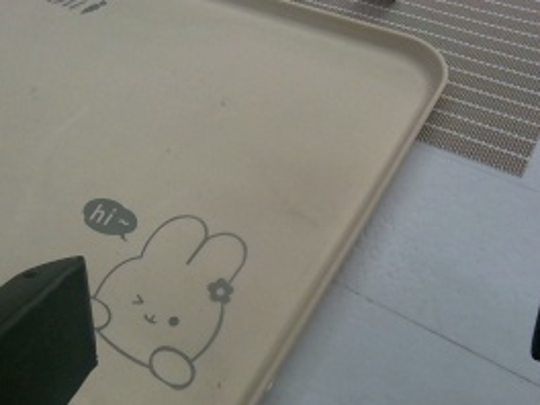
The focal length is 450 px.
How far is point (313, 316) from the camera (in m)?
0.191
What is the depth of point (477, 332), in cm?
18.3
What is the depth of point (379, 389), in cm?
17.4
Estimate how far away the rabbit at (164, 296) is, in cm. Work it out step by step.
True size ≈ 7.1 cm
Edge pixels: (130, 361), (204, 224)
Apparent size = √((204 - 130)² + (361 - 224)²) = 156 px
Depth = focal length · true size / apparent size = 450 · 7.1 / 156 = 20.5 cm
